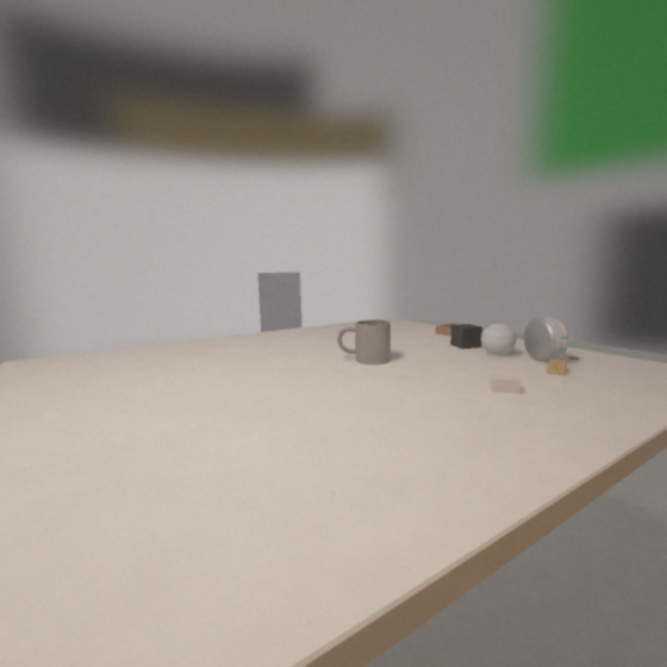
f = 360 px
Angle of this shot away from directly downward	80°
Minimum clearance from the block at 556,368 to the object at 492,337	7.9 centimetres
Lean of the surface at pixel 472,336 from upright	0°
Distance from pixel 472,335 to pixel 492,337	8.4 centimetres
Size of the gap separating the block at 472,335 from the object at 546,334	9.6 centimetres
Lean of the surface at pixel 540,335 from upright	0°
